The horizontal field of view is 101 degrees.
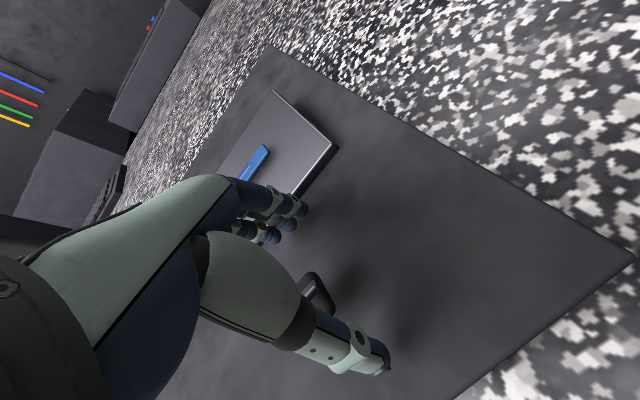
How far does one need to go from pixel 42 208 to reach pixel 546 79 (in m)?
1.556

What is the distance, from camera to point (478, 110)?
14.6 centimetres

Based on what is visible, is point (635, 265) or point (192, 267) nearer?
point (192, 267)

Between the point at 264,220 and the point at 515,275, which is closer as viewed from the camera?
the point at 515,275

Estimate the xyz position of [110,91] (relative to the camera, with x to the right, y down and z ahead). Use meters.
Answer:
(-1.107, -0.573, 1.415)

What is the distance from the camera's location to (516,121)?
131 millimetres

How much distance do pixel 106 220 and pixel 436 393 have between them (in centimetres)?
13.5

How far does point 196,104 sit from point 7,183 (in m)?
1.684

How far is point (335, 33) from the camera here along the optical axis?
0.919ft

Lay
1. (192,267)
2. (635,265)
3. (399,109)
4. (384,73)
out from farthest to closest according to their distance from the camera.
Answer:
(384,73) > (399,109) > (635,265) > (192,267)

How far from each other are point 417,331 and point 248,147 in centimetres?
20.3

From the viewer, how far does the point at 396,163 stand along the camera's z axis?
164 mm

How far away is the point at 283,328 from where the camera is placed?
83mm

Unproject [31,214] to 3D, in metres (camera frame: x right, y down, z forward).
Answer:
(-1.159, 0.058, 1.076)

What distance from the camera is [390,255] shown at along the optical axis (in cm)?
14.6

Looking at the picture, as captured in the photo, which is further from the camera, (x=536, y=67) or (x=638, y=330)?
(x=536, y=67)

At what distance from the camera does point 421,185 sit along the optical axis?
14.8 centimetres

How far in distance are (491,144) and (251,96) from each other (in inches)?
12.26

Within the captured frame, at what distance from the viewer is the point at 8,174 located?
1.438 m

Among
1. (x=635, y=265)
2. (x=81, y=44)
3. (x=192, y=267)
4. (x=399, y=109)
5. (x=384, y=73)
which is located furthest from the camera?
(x=81, y=44)

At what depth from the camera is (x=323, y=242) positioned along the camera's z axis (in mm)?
183

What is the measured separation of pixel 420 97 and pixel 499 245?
0.108 metres

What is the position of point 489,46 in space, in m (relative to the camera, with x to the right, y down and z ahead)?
(0.098, -0.089, 0.155)
